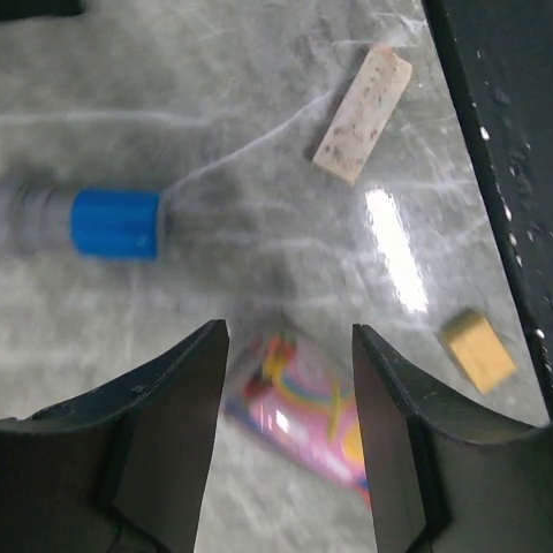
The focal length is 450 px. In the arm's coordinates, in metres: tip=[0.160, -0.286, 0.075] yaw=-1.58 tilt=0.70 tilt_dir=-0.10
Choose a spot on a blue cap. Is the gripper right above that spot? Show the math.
Blue cap: at (115, 224)
Spot straight below the gripper: (285, 292)
Gap right in the image ≈ -0.066 m
Gap up in the image ≈ 0.033 m
Image right, in the arm's axes = (cos(yaw), sin(yaw)) = (cos(-1.58), sin(-1.58)) = (-0.009, -1.000)
Image up, in the arm's axes = (-sin(yaw), cos(yaw)) = (1.000, -0.009)
Move = gap right × image right + gap up × image up = -0.066 × (-0.009, -1.000) + 0.033 × (1.000, -0.009) = (0.034, 0.066) m
New position = tip + move = (0.160, -0.286) + (0.034, 0.066) = (0.194, -0.220) m
Length of the move = √(0.034² + 0.066²) = 0.074 m
Lined up (within 0.02 m)? 0.074 ≥ 0.02, so no
